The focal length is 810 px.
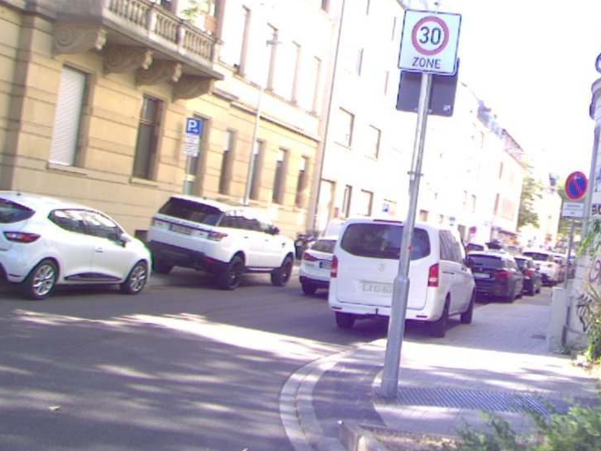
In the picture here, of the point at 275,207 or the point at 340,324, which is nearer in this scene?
the point at 340,324

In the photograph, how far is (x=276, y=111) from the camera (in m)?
30.0

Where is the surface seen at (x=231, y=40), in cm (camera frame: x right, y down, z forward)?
(-199, -538, 2532)

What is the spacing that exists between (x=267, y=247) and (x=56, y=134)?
202 inches

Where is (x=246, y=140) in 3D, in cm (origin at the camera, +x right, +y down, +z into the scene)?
(-171, -274, 2796)

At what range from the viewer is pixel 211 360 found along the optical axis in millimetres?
9409

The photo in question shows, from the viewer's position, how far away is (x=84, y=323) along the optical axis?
36.2ft

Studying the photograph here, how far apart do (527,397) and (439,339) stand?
14.8 feet

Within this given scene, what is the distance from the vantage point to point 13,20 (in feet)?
56.1

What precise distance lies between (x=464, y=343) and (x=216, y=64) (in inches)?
456

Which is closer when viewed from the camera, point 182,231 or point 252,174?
point 182,231

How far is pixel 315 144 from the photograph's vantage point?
33.9 metres

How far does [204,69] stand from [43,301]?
31.2ft

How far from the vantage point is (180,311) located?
13606mm

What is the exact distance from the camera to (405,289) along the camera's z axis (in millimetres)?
12872

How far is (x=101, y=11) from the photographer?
17.4m

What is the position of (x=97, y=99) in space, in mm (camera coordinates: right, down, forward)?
(-4470, -2728, 19253)

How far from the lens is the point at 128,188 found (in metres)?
20.8

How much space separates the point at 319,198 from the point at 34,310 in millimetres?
22793

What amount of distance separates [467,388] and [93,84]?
1308 centimetres

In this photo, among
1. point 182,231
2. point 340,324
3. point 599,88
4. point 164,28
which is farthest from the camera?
point 164,28

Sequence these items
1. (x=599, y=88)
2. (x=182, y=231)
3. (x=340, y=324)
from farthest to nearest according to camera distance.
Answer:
1. (x=182, y=231)
2. (x=340, y=324)
3. (x=599, y=88)

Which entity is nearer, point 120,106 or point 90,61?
point 90,61
